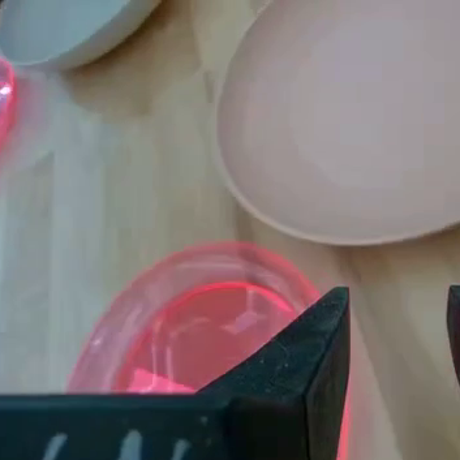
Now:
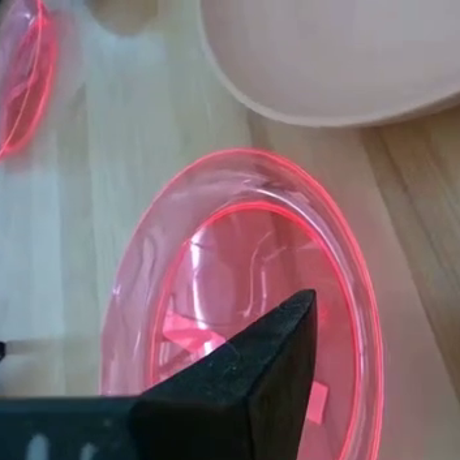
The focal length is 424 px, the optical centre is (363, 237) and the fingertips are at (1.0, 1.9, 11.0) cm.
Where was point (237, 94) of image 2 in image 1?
[243, 202]
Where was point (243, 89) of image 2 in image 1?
[249, 198]
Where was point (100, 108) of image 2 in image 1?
[72, 179]
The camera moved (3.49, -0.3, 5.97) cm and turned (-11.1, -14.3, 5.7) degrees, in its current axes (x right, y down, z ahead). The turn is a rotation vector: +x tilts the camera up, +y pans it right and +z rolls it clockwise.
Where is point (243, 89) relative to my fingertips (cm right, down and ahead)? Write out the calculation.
Match in image 1: (249, 198)
Lens distortion: small
Corrected for the turn = (249, 198) rotated by (11.1, 14.3, -5.7) degrees = (348, 122)
Disparity in x = 348 - 243 = 105 px
Pixels from centre = 348 - 363 = -15 px
Depth = (focal length * move right - pixels from centre * move ahead) / disparity = (424 * 3.49 - (-15) * 5.97) / 105 = (1479.76 - (-89.55)) / 105 = 1569.31 / 105 = 14.9 cm
Right of the camera = (x - centre x) * depth / focal length = (243 - 363) * 14.9 / 424 = -4.2 cm
Down from the camera = (y - centre y) * depth / focal length = (89 - 237) * 14.9 / 424 = -5.2 cm
Offset = (right, down, depth) - fingertips = (-4.2, -5.2, 14.9) - (1.0, 1.9, 11.0) = (-5.2, -7.1, 3.9) cm
Between the fingers? no
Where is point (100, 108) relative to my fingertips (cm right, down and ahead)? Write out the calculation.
Match in image 1: (72, 179)
Lens distortion: small
Corrected for the turn = (72, 179) rotated by (11.1, 14.3, -5.7) degrees = (192, 127)
Disparity in x = 192 - 100 = 92 px
Pixels from centre = 192 - 363 = -171 px
Depth = (focal length * move right - pixels from centre * move ahead) / disparity = (424 * 3.49 - (-171) * 5.97) / 92 = (1479.76 - (-1020.87)) / 92 = 2500.63 / 92 = 27.2 cm
Right of the camera ≈ -17.1 cm
Down from the camera ≈ -8.4 cm
Offset = (right, down, depth) - fingertips = (-17.1, -8.4, 27.2) - (1.0, 1.9, 11.0) = (-18.1, -10.3, 16.2) cm
Between the fingers? no
